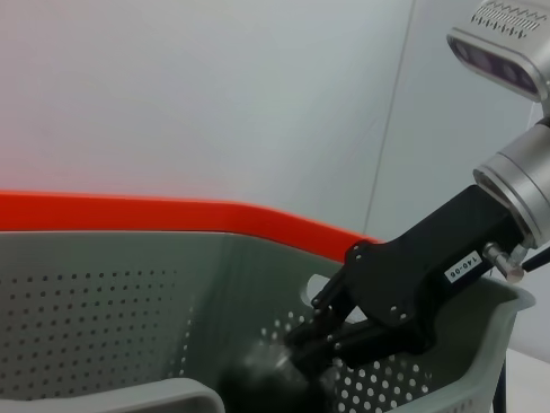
Q1. Estimate the distance between the camera and point (214, 343). Answer in mm. Tell me briefly.
A1. I'd say 546 mm.

Q2. From this vantage point, how far off is point (161, 111)? Answer in mm. Tell me briefly.
A2. Somewhere near 500 mm.

Q3. Compute the depth of point (132, 69) in camera coordinates. Answer in mm. Tell me briefly.
A3. The depth is 474 mm.

